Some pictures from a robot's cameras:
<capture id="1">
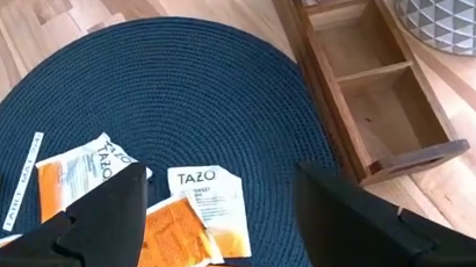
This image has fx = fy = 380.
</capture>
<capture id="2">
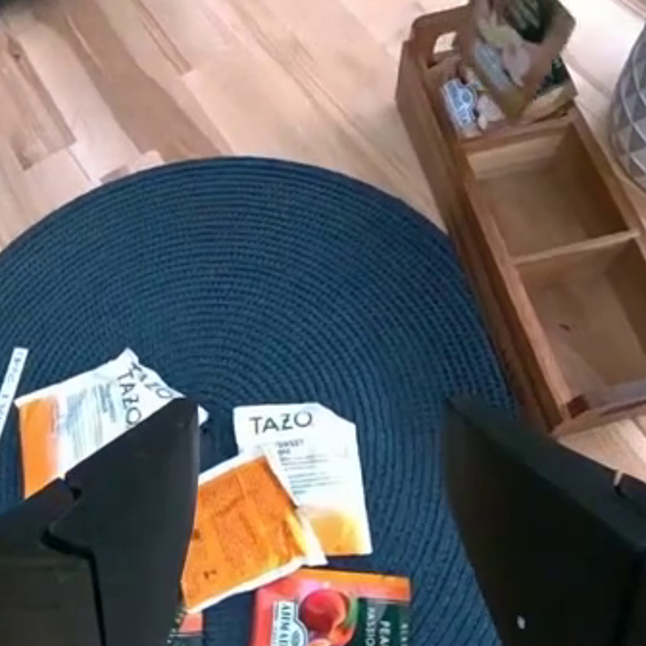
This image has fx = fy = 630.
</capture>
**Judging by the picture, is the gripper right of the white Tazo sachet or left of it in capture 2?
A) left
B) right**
B

